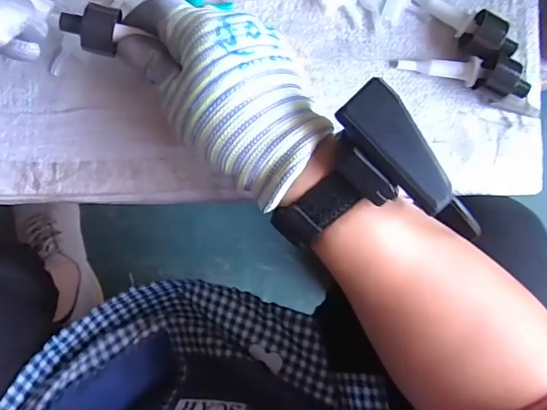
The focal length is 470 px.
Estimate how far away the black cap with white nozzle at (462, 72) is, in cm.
33.9
